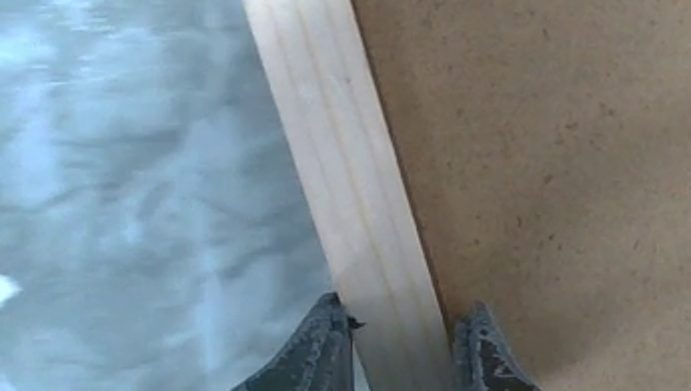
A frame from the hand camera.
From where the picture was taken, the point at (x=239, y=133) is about 14.8 cm away.
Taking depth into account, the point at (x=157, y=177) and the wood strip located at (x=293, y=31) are 3.5 cm apart.
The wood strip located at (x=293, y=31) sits 13.6 cm from the camera.
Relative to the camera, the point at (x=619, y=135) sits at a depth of 14.5 cm.
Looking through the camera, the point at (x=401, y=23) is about 13.8 cm away.
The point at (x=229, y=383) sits 16.1 cm from the camera.
